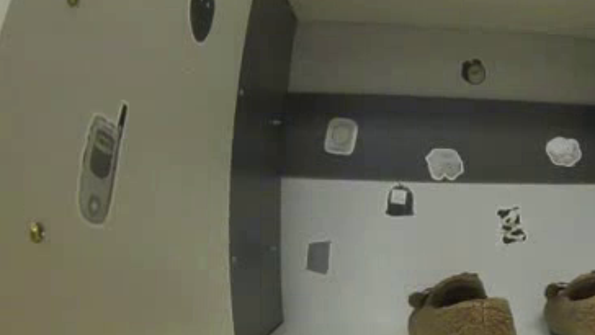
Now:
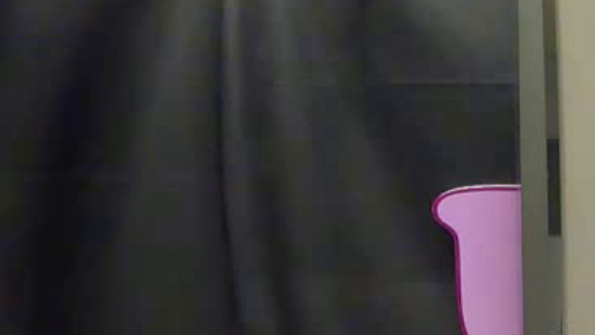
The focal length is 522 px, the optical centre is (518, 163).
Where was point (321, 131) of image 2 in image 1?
hidden
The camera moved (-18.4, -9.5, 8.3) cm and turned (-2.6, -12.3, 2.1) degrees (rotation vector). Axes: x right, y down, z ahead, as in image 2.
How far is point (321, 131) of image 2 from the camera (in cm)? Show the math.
Match in image 1: hidden, so can't triangulate
Depth by eye ≈ 65.7 cm
